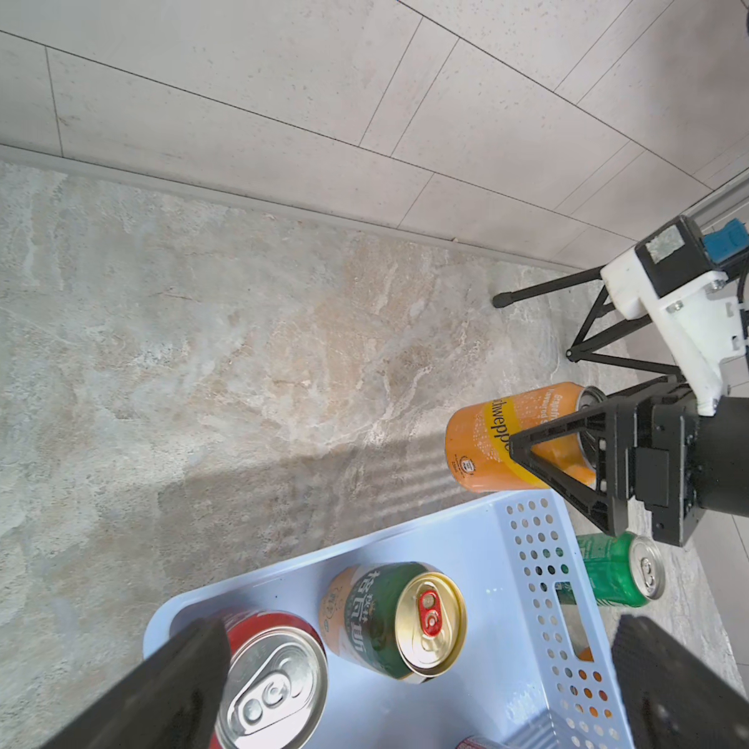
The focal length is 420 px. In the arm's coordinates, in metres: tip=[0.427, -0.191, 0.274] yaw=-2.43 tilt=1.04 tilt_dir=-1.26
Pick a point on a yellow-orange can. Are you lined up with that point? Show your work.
Yellow-orange can: pixel (480, 427)
Where the gripper would land if lowered vertically: (258, 618)
Offset right in the image ≈ 0.128 m
Offset up in the image ≈ 0.112 m
Image right, in the arm's axes = (cos(yaw), sin(yaw)) = (cos(-2.43), sin(-2.43)) = (-0.757, -0.653)
Image up, in the arm's axes = (-sin(yaw), cos(yaw)) = (0.653, -0.757)
Move = offset right × image right + offset up × image up = 0.128 × (-0.757, -0.653) + 0.112 × (0.653, -0.757) = (-0.024, -0.168) m
New position = tip + move = (0.427, -0.191) + (-0.024, -0.168) = (0.403, -0.359) m
Distance to move = √((-0.024)² + (-0.168)²) = 0.170 m
Lined up (within 0.02 m)? 0.170 ≥ 0.02, so no
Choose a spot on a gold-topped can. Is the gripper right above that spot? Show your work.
Gold-topped can: pixel (392, 610)
Where the gripper would land if lowered vertically: (258, 618)
Offset right in the image ≈ 0.074 m
Offset up in the image ≈ 0.003 m
Image right, in the arm's axes = (cos(yaw), sin(yaw)) = (cos(-2.43), sin(-2.43)) = (-0.757, -0.653)
Image up, in the arm's axes = (-sin(yaw), cos(yaw)) = (0.653, -0.757)
Move = offset right × image right + offset up × image up = 0.074 × (-0.757, -0.653) + 0.003 × (0.653, -0.757) = (-0.054, -0.051) m
New position = tip + move = (0.427, -0.191) + (-0.054, -0.051) = (0.373, -0.242) m
Distance to move = √((-0.054)² + (-0.051)²) = 0.074 m
Lined up (within 0.02 m)? 0.074 ≥ 0.02, so no
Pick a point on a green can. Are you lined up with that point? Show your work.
Green can: pixel (625, 568)
Where the gripper would land if lowered vertically: (258, 618)
Offset right in the image ≈ 0.315 m
Offset up in the image ≈ 0.032 m
Image right, in the arm's axes = (cos(yaw), sin(yaw)) = (cos(-2.43), sin(-2.43)) = (-0.757, -0.653)
Image up, in the arm's axes = (-sin(yaw), cos(yaw)) = (0.653, -0.757)
Move = offset right × image right + offset up × image up = 0.315 × (-0.757, -0.653) + 0.032 × (0.653, -0.757) = (-0.218, -0.230) m
New position = tip + move = (0.427, -0.191) + (-0.218, -0.230) = (0.209, -0.421) m
Distance to move = √((-0.218)² + (-0.230)²) = 0.317 m
Lined up (within 0.02 m)? 0.317 ≥ 0.02, so no
